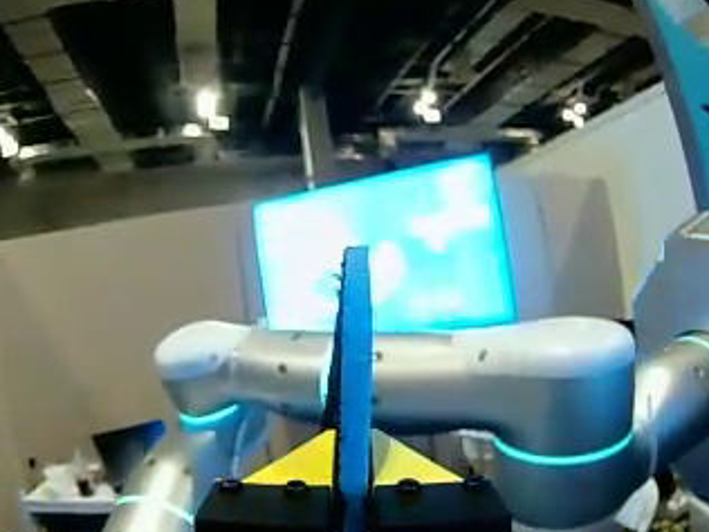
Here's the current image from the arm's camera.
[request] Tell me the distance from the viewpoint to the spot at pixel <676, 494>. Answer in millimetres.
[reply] About 1884 mm.
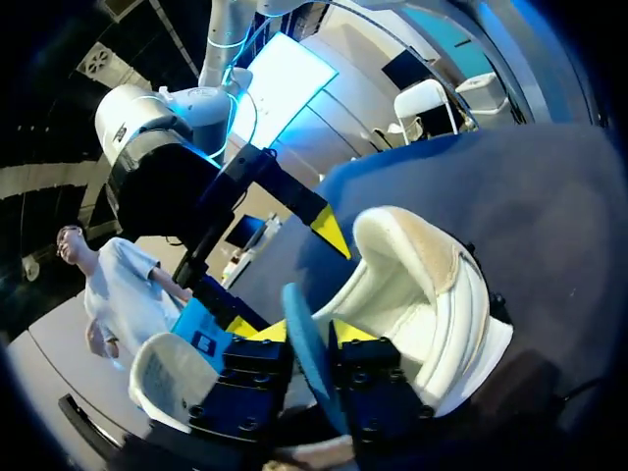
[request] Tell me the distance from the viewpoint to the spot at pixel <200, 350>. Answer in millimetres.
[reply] About 340 mm.
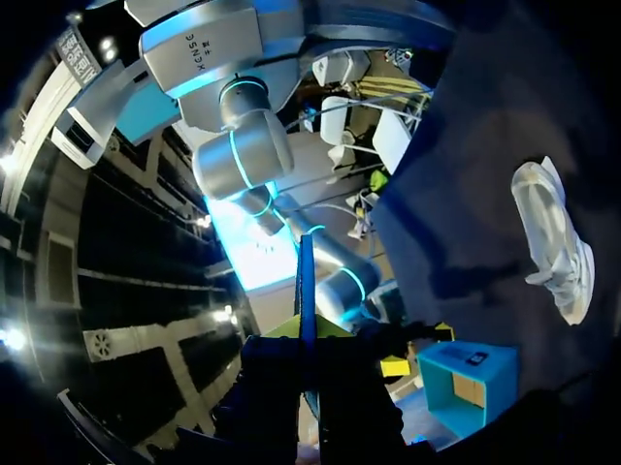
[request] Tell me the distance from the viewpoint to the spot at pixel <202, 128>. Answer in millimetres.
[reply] About 472 mm.
